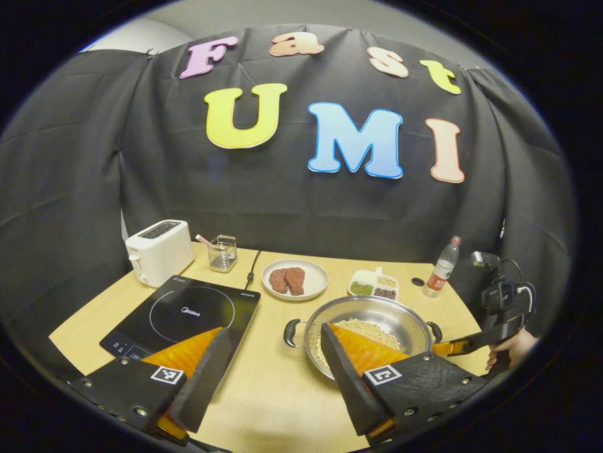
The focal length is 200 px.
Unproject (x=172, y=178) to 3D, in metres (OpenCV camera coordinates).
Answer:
(-0.579, -0.258, 0.755)

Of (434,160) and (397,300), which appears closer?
(397,300)

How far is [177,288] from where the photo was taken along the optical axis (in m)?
0.451

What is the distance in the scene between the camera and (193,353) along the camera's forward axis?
0.089 meters

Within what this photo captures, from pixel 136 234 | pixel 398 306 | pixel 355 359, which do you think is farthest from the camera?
pixel 136 234

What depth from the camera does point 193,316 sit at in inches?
14.46

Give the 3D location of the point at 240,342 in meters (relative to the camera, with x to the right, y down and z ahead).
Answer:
(-0.116, 0.267, 0.330)

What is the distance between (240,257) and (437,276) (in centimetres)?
73.4

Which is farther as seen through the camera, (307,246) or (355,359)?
(307,246)

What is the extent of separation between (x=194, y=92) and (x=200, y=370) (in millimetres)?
1028

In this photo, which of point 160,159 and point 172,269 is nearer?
point 172,269

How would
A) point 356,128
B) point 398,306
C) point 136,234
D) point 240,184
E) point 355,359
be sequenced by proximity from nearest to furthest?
point 355,359 → point 398,306 → point 136,234 → point 356,128 → point 240,184

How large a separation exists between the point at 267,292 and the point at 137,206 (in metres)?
0.836

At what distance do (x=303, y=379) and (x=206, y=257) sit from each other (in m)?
0.628

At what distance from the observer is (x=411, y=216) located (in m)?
0.758

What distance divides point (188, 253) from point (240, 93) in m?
0.753

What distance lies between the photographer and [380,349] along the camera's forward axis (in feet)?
0.332

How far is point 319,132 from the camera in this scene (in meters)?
0.673

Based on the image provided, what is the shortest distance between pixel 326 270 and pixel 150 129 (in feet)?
3.577

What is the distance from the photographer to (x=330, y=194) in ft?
2.480

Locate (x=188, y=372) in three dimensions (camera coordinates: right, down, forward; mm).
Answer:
(-58, 91, 68)

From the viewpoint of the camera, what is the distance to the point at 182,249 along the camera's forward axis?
0.604 m

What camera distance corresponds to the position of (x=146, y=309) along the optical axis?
1.116ft
